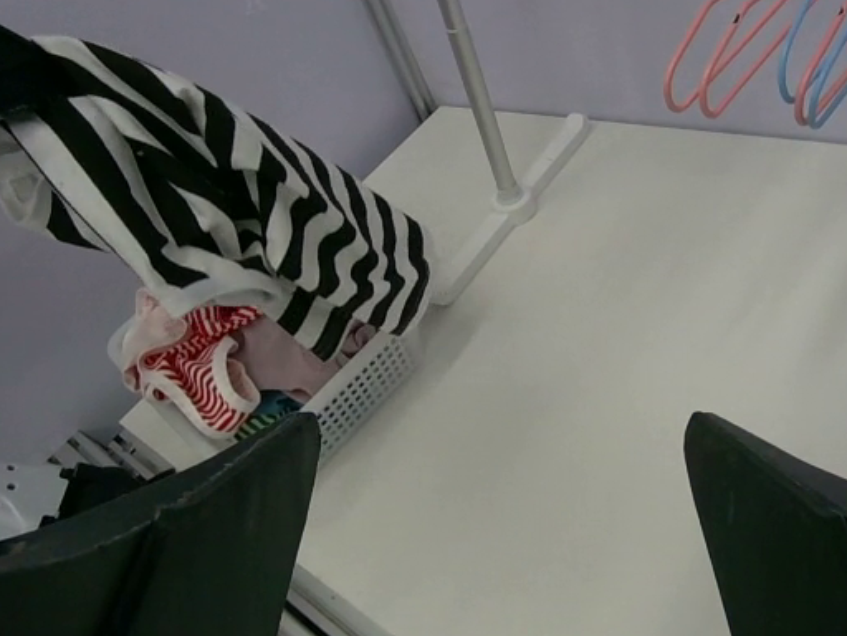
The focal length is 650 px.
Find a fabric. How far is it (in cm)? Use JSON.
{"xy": [143, 168], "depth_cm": 40.9}
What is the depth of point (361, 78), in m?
1.033
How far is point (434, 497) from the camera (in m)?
0.613
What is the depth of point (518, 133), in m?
0.985
